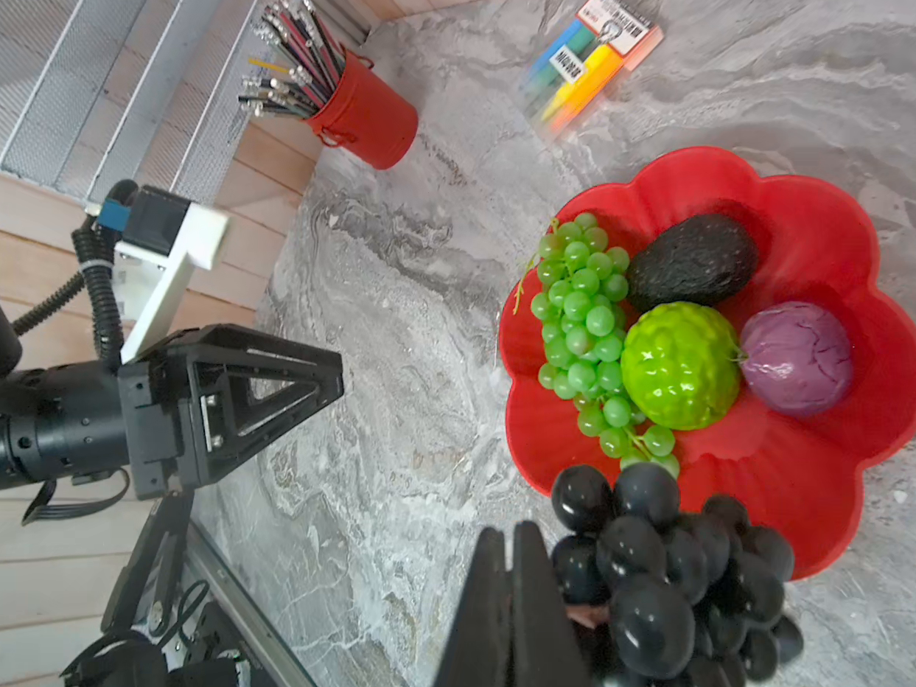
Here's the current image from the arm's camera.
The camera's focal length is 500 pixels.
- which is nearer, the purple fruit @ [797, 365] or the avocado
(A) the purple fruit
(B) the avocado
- (A) the purple fruit
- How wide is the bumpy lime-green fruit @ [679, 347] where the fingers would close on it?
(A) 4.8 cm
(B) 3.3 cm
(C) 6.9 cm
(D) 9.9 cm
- (C) 6.9 cm
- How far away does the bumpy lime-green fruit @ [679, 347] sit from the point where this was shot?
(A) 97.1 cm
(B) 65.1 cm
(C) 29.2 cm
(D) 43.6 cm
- (C) 29.2 cm
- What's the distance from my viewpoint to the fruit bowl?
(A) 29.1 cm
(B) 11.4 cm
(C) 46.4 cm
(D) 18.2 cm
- (A) 29.1 cm
